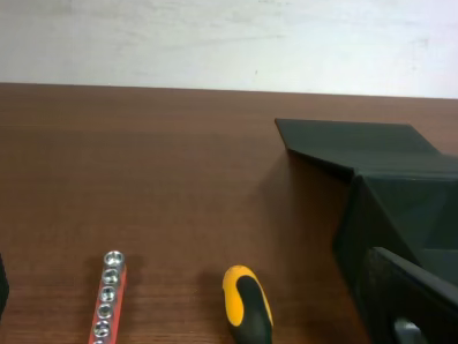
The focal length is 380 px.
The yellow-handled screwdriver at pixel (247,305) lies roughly 0.17 m from the fingertips.
